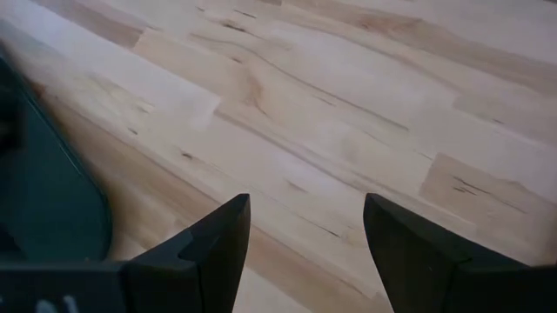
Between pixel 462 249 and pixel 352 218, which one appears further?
pixel 352 218

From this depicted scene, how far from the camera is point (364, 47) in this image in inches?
11.42

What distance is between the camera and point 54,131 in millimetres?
330

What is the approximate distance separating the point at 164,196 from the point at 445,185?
0.271 meters

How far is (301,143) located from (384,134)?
7.8cm

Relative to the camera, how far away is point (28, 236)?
0.316 m

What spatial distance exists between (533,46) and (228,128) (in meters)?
0.299

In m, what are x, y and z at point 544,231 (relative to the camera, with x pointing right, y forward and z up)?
(0.207, 0.222, -0.057)

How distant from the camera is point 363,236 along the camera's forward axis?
24.7 cm

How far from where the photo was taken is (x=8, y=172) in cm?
34.4

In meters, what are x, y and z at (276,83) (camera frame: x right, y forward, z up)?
(-0.007, 0.301, 0.082)

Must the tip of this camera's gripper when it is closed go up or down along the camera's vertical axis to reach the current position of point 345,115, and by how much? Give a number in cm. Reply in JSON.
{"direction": "up", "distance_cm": 6.2}

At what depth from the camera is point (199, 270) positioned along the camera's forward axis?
0.201 feet

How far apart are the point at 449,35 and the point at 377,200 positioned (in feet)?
0.855

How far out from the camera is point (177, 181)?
0.975ft

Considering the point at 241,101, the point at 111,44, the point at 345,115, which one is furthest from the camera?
the point at 111,44

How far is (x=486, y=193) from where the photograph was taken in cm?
23.6

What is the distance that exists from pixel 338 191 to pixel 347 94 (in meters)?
0.098

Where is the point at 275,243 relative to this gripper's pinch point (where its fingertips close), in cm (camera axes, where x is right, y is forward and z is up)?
(-1.7, 15.2, -5.9)

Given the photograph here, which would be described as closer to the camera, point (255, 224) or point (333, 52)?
point (255, 224)

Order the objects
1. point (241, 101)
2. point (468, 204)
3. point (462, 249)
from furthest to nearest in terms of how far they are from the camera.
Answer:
point (241, 101) → point (468, 204) → point (462, 249)

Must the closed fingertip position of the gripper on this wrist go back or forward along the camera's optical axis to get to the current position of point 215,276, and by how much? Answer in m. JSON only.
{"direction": "back", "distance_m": 0.039}

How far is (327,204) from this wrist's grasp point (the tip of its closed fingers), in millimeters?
156

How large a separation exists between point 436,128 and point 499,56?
9.1 centimetres

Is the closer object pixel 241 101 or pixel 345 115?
pixel 345 115

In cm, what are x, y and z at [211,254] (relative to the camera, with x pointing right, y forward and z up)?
(-1.7, 6.8, -2.3)

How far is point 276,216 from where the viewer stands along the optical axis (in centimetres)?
26.7
